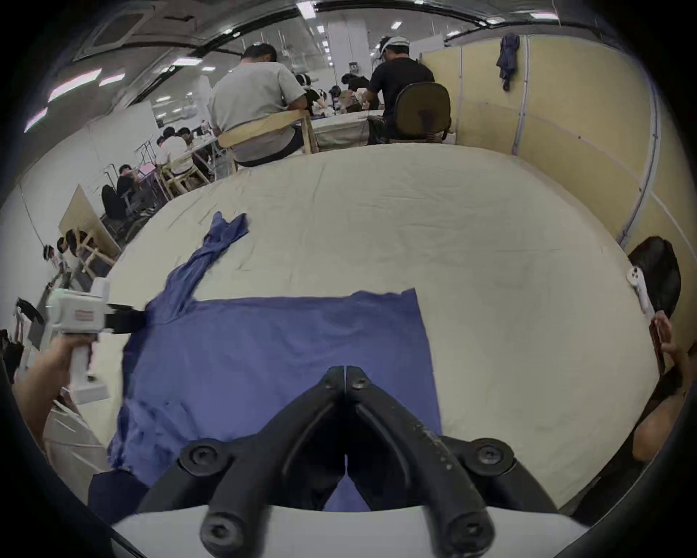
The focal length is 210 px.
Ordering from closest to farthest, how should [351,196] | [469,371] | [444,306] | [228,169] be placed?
[469,371] → [444,306] → [351,196] → [228,169]

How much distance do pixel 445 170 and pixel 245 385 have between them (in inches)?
27.75

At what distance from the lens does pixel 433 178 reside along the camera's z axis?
19.50 inches

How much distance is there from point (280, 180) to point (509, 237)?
67.8cm

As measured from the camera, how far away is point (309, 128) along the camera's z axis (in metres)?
1.037

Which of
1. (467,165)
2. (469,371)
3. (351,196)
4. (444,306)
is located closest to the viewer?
(469,371)

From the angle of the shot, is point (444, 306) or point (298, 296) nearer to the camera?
point (444, 306)

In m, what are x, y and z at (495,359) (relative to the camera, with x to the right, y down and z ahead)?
(0.174, 0.094, 0.192)

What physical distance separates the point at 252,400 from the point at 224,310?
15.8 cm

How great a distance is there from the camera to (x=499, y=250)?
297mm

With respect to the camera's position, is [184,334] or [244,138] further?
[244,138]

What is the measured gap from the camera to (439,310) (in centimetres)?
24.6

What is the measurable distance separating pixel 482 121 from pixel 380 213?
1857 mm

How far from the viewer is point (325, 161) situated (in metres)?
0.699

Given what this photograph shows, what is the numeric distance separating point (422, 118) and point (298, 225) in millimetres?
1210

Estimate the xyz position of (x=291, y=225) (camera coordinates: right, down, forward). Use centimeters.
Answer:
(-12.2, -11.5, 41.6)

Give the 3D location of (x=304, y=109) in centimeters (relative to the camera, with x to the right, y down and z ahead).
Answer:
(-24.9, -95.1, 87.5)

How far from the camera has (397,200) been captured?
0.428 meters

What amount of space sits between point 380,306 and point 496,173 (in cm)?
67.0

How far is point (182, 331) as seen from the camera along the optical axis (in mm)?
270

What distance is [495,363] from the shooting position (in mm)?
189

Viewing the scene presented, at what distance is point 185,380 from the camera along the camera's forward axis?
8.35 inches

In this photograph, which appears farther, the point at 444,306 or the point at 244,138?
the point at 244,138
